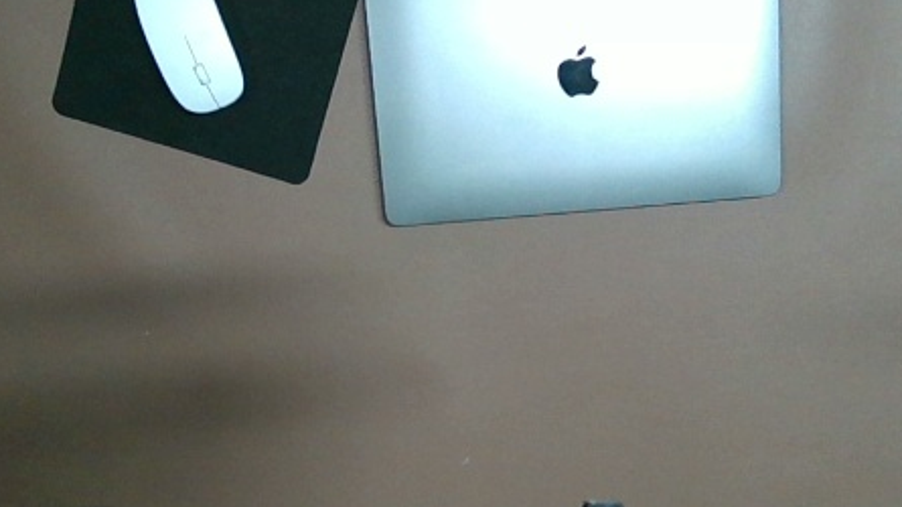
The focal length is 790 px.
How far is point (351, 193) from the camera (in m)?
0.613
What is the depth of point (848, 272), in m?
0.611
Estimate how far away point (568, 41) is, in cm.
58.4
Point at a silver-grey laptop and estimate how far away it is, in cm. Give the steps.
Pixel: (588, 65)
Edges: (374, 84), (778, 50)
Apparent size = √((778 − 374)² + (84 − 50)²) = 405 px
True size ≈ 30.2 cm
Distance from the camera = focal length × true size ÷ apparent size = 790 × 30.2 ÷ 405 = 58.9 cm
